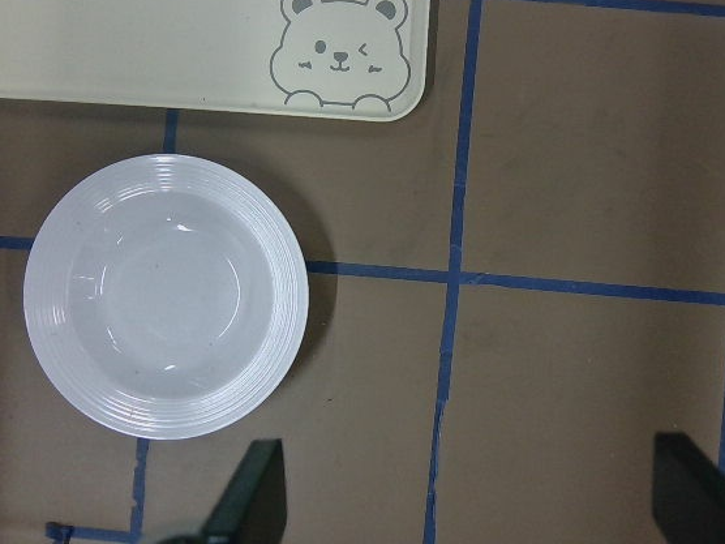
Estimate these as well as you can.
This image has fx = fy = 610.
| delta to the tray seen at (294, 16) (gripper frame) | left by 11.7 centimeters, up by 19.6 centimeters, forward by 36.5 centimeters |
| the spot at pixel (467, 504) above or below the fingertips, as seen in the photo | below |
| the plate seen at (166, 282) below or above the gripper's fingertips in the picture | above |
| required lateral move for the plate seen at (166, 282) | left |
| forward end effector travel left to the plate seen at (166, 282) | 33.9 centimeters |
